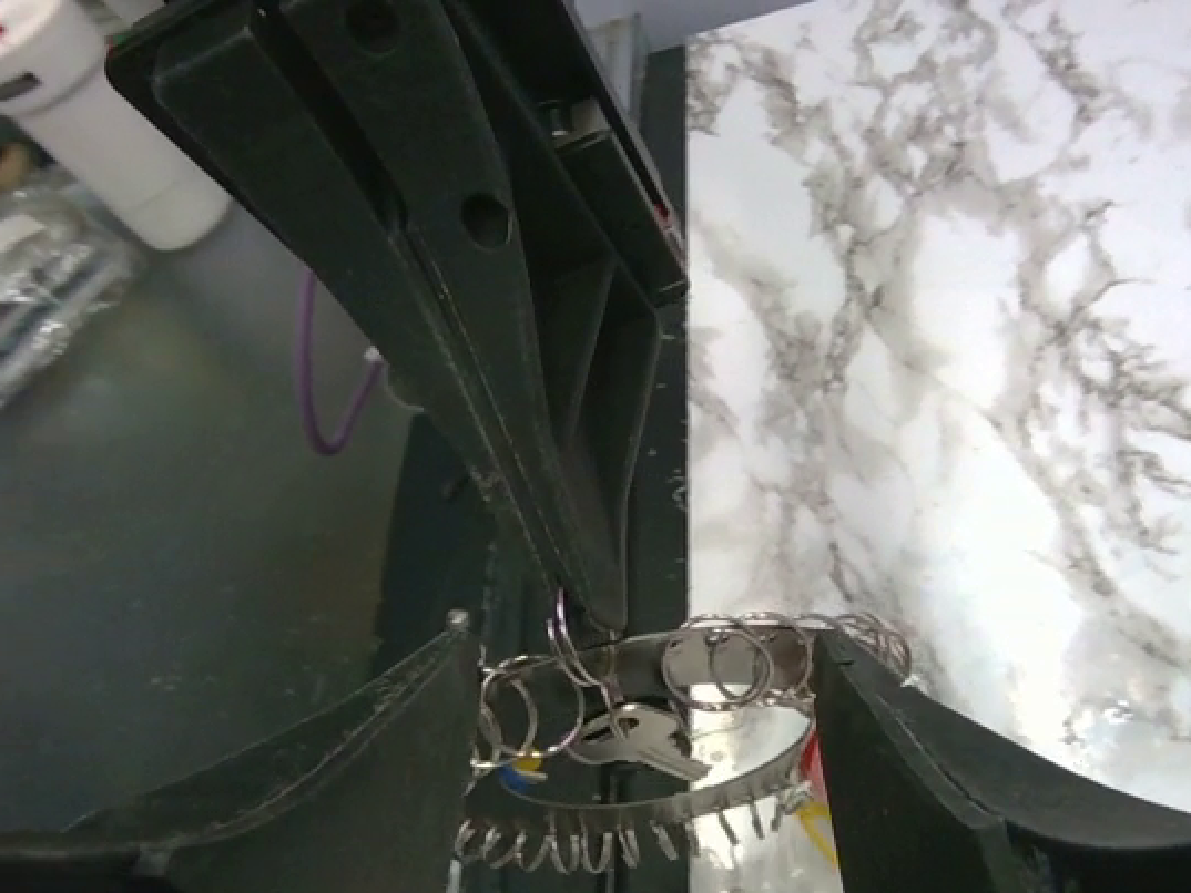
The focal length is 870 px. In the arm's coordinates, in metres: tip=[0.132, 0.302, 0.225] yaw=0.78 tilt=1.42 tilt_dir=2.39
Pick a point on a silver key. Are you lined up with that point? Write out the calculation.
Silver key: at (650, 730)
Going straight down, the gripper lands at: (806, 872)
Offset right in the picture ≈ -0.010 m
Offset up in the picture ≈ 0.000 m
Picture right, in the arm's axes = (cos(yaw), sin(yaw)) = (cos(0.78), sin(0.78)) = (0.711, 0.703)
Picture up, in the arm's axes = (-sin(yaw), cos(yaw)) = (-0.703, 0.711)
Move = offset right × picture right + offset up × picture up = -0.010 × (0.711, 0.703) + 0.000 × (-0.703, 0.711) = (-0.007, -0.007) m
New position = tip + move = (0.132, 0.302) + (-0.007, -0.007) = (0.125, 0.295) m
Length of the move = √((-0.007)² + (-0.007)²) = 0.010 m
Lined up (within 0.02 m)? 0.010 < 0.02, so yes
